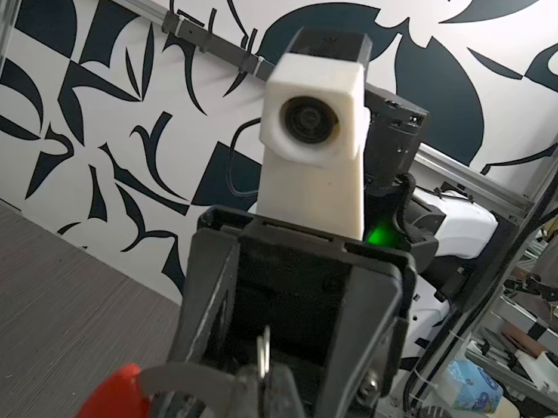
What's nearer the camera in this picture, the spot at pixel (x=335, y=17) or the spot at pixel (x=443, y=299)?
The spot at pixel (x=443, y=299).

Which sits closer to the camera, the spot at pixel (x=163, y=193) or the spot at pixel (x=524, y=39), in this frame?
The spot at pixel (x=524, y=39).

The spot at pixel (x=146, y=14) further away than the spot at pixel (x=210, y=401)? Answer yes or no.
Yes.

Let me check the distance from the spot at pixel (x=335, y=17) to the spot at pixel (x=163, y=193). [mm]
Approximately 451 millimeters.

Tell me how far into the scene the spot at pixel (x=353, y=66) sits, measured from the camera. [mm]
Approximately 133 millimeters.

